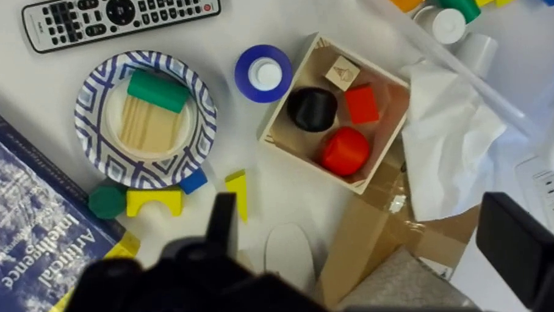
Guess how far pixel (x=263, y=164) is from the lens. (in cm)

55.4

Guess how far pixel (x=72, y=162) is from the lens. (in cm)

52.4

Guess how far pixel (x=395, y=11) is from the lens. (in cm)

50.9

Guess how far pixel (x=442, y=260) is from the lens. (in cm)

56.6

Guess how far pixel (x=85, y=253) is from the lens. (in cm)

49.8

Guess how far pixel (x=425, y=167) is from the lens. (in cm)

51.9

